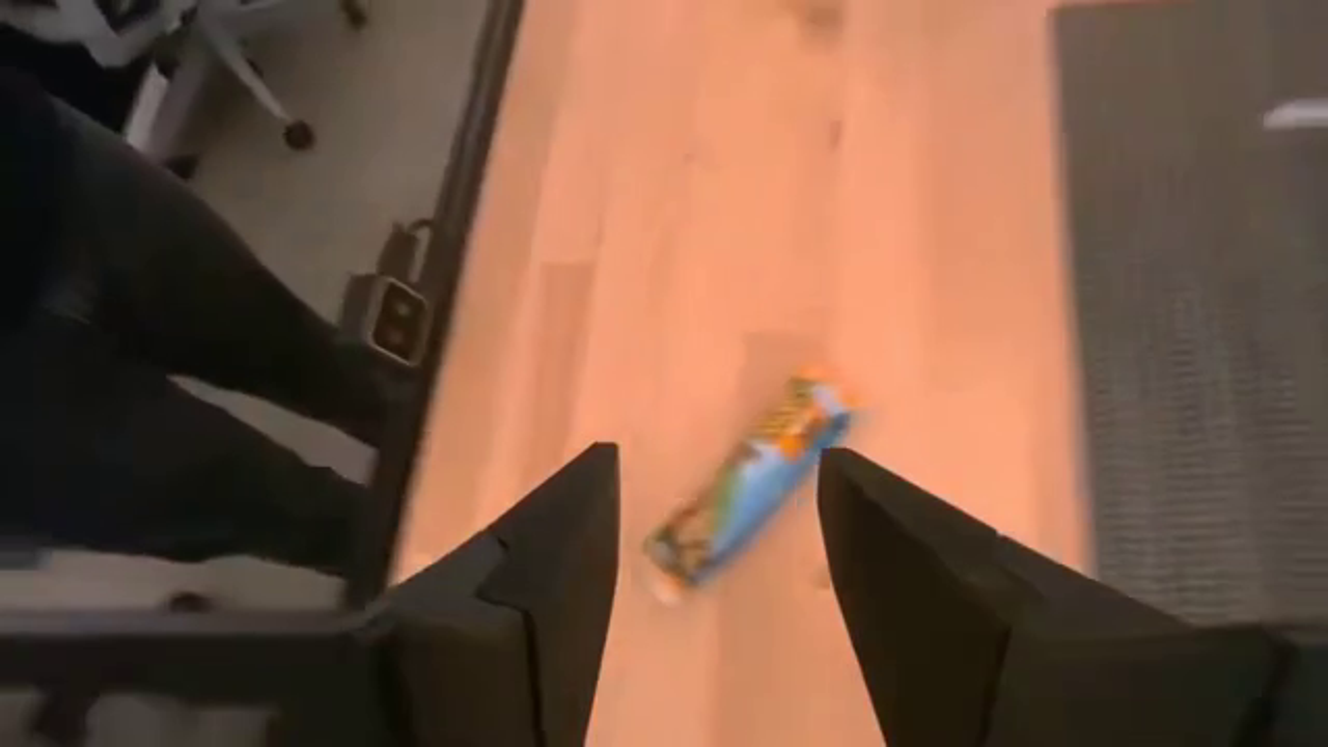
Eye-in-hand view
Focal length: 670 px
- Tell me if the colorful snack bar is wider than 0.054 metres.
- No.
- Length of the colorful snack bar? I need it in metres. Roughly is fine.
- It's 0.13 metres long.
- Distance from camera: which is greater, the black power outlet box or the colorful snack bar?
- Looks like the black power outlet box.
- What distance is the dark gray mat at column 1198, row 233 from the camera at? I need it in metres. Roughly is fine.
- That's 0.32 metres.
